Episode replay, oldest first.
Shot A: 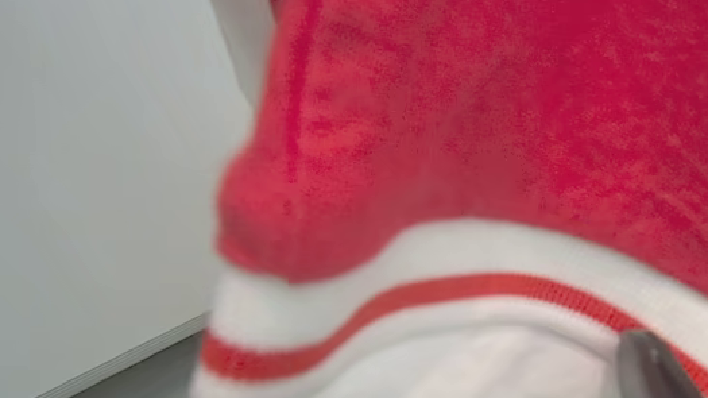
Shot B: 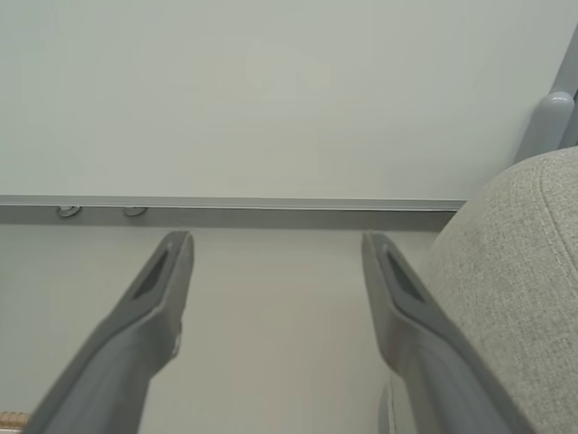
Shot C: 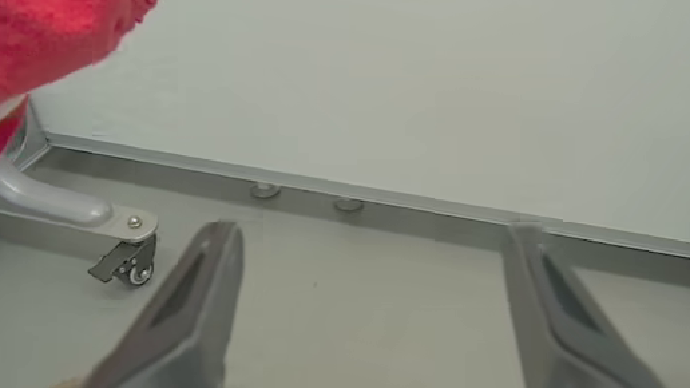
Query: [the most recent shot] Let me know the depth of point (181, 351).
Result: 8 cm
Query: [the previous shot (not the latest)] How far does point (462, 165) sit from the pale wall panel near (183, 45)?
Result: 36 cm
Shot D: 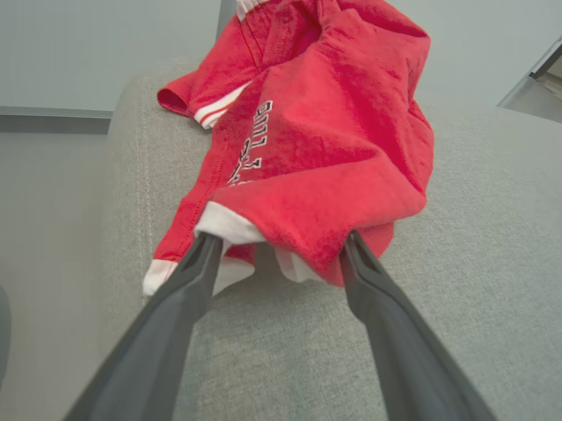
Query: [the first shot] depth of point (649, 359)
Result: 9 cm
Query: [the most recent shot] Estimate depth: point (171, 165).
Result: 23 cm
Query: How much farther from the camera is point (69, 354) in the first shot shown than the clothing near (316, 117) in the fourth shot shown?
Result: 41 cm
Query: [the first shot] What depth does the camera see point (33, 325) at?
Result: 53 cm
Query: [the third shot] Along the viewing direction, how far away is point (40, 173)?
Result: 89 cm
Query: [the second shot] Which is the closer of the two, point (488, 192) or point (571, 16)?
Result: point (488, 192)
